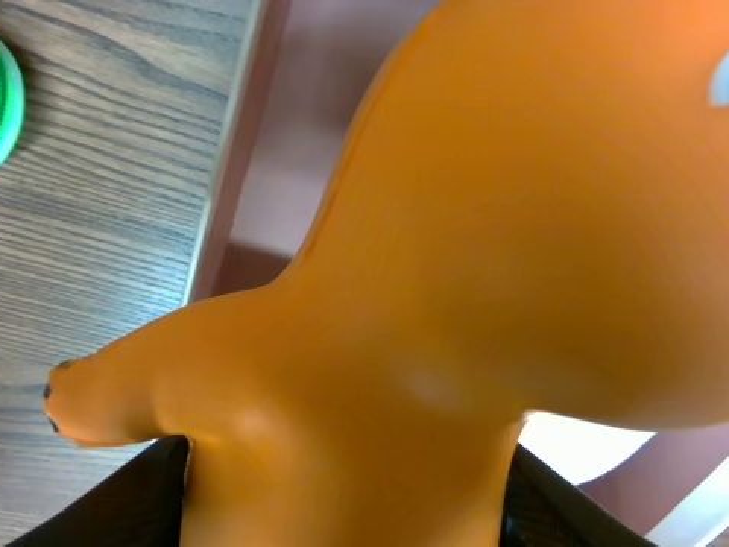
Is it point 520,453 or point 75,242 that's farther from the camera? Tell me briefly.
Probably point 75,242.
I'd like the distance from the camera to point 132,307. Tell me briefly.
Its depth is about 8.7 inches.
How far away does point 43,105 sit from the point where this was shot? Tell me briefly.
I'd say 6.9 inches.
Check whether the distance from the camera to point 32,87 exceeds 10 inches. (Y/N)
N
